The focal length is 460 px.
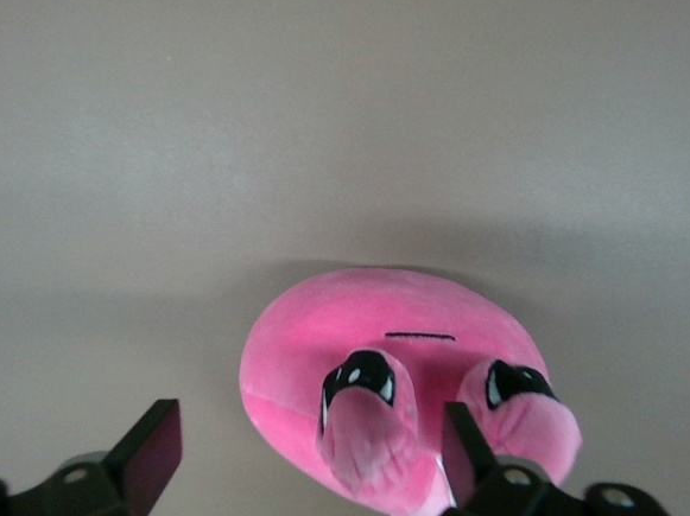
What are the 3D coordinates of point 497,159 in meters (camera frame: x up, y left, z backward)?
(0.072, -0.111, -0.338)

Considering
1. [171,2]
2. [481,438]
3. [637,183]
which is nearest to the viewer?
[481,438]

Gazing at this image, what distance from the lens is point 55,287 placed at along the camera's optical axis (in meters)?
0.343

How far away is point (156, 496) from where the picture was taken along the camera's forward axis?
0.134 metres

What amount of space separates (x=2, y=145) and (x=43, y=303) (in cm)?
11.9

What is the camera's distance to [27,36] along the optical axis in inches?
12.57

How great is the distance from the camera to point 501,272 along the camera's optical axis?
0.349 metres

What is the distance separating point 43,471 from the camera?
36.2 centimetres

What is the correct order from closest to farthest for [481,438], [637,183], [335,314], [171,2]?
[481,438]
[335,314]
[171,2]
[637,183]

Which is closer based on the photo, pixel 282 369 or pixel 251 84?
pixel 282 369

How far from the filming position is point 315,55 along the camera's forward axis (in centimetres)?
32.5

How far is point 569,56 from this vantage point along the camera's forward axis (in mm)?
329

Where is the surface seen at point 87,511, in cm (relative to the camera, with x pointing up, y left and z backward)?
(-5.2, 5.3, -9.3)

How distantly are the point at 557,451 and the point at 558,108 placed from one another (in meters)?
0.258

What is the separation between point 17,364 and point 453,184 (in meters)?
0.360

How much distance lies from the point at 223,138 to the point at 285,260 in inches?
3.91

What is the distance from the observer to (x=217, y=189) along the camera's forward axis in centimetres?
33.6

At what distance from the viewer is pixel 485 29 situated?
0.325 m

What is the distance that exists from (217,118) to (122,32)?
8.8 cm

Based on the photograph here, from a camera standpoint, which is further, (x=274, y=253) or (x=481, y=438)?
(x=274, y=253)

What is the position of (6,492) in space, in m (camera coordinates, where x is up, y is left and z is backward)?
(-0.056, 0.080, -0.108)

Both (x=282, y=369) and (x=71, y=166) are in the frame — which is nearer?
(x=282, y=369)

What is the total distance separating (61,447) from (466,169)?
1.251 ft
